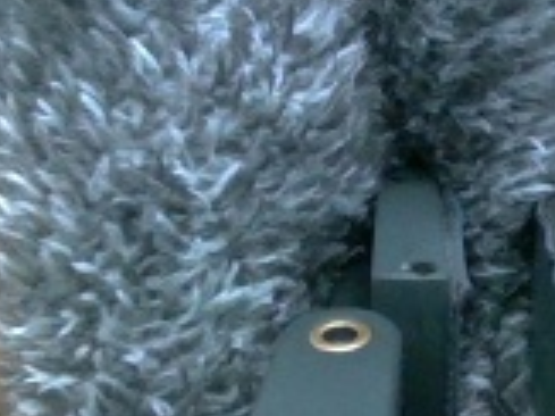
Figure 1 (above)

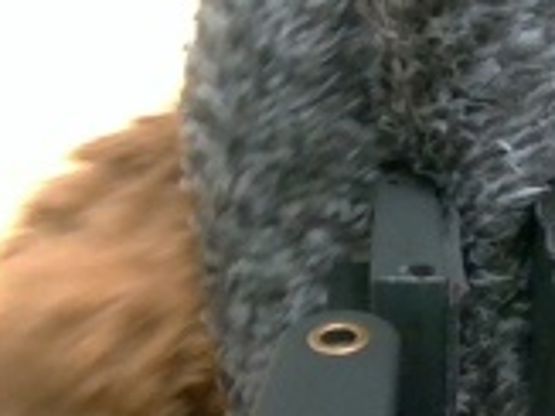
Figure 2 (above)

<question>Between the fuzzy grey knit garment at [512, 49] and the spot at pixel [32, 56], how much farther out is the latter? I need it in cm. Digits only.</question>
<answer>20.5</answer>
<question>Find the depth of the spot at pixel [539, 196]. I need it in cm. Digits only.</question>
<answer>9.7</answer>
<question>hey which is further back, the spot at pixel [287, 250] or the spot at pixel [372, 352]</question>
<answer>spot at pixel [287, 250]</answer>
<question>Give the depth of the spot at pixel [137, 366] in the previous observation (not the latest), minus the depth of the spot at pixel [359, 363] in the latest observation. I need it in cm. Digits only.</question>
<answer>2.8</answer>
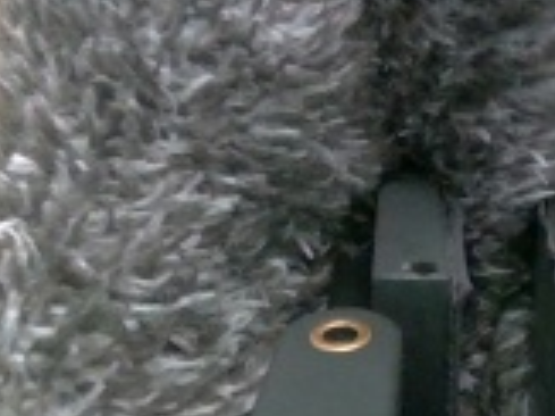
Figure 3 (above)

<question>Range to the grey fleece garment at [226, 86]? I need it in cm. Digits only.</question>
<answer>11.3</answer>
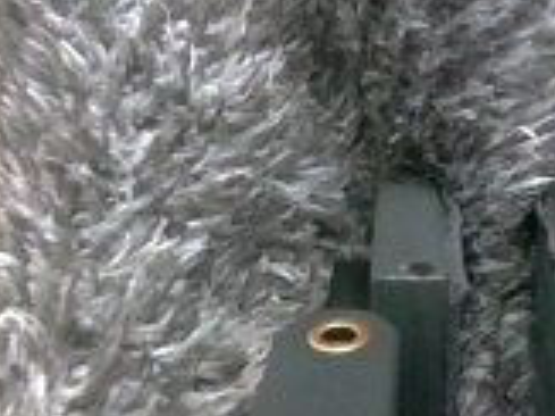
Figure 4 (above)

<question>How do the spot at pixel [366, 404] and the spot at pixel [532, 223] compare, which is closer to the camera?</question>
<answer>spot at pixel [366, 404]</answer>
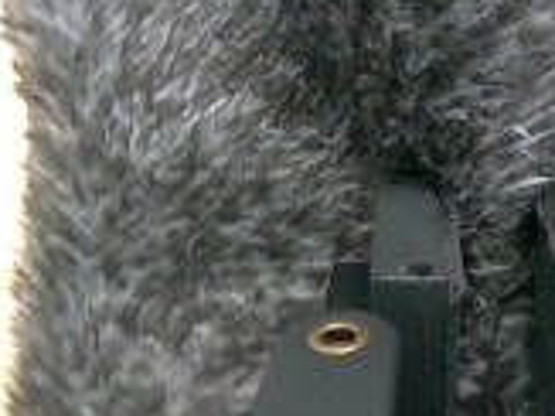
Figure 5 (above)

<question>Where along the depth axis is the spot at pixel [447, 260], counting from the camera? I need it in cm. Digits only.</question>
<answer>8.5</answer>
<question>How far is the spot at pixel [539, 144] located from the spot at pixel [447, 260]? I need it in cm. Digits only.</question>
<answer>2.4</answer>
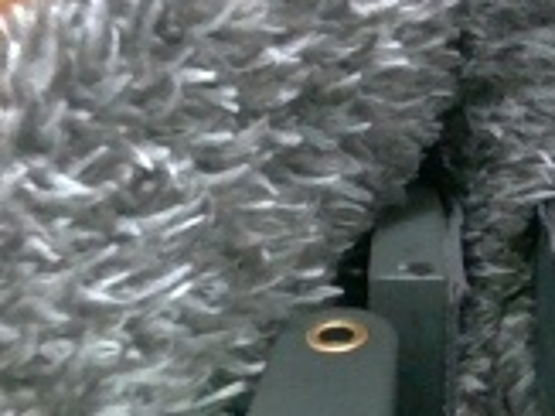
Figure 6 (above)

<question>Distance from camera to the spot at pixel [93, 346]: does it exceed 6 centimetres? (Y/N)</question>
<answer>Y</answer>
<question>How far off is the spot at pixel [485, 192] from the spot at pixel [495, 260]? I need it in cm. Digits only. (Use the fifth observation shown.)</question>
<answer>1.0</answer>
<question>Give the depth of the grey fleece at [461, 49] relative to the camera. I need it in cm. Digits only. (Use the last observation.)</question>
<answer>8.8</answer>
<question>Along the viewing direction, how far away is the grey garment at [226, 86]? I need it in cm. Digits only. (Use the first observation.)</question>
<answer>10.5</answer>
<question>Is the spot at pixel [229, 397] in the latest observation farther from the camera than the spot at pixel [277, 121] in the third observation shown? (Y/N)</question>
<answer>N</answer>
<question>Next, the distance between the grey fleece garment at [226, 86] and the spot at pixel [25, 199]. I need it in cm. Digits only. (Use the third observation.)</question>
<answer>3.3</answer>
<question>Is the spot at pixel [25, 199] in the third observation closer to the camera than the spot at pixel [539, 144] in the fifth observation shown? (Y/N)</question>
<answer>N</answer>
